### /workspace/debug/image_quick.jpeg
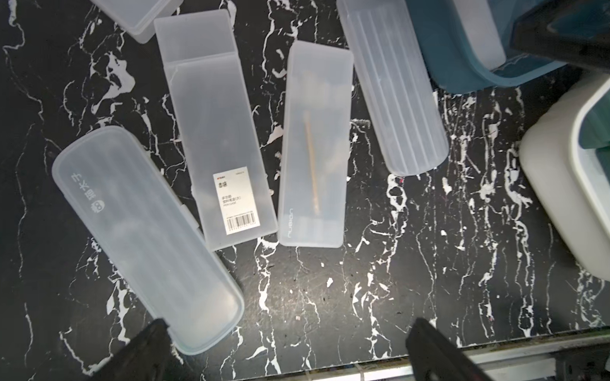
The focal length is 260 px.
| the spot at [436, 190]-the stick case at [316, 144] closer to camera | The stick case at [316, 144]. |
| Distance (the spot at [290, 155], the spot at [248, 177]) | 6 cm. |
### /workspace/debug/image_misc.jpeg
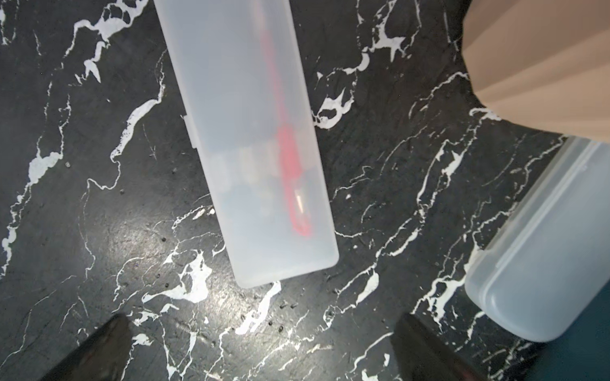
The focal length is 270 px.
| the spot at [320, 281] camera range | 21 cm. |
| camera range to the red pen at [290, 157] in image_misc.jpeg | 16 cm. |
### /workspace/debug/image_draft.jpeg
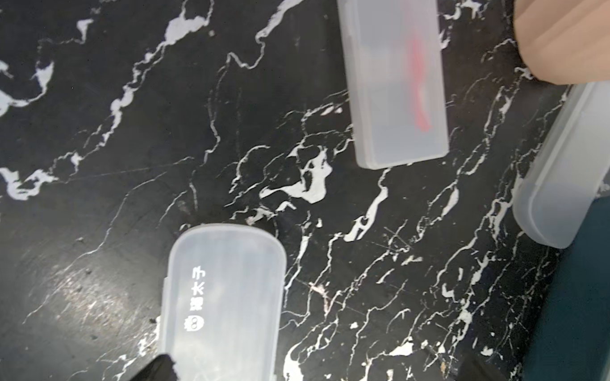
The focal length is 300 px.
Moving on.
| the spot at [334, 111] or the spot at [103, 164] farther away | The spot at [334, 111]. |
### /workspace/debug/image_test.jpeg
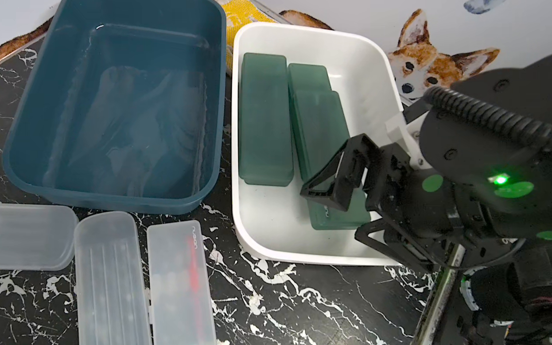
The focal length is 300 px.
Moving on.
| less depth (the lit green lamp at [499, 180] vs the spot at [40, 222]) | The lit green lamp at [499, 180]. |
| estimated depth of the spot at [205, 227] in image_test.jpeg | 39 cm. |
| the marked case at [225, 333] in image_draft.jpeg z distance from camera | 19 cm. |
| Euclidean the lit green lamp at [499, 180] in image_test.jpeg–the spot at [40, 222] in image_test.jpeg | 42 cm. |
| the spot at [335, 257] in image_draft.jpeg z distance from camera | 23 cm. |
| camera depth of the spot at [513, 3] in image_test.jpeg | 52 cm. |
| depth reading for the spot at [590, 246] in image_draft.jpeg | 27 cm. |
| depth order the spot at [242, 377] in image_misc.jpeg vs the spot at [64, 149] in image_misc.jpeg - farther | The spot at [242, 377] in image_misc.jpeg. |
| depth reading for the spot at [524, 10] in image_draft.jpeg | 25 cm. |
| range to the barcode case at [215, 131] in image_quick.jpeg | 24 cm. |
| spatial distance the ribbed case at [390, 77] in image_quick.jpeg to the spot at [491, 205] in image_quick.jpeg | 20 cm. |
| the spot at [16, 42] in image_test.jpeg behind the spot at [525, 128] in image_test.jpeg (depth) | 28 cm. |
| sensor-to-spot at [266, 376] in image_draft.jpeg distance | 21 cm. |
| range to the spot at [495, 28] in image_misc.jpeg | 14 cm. |
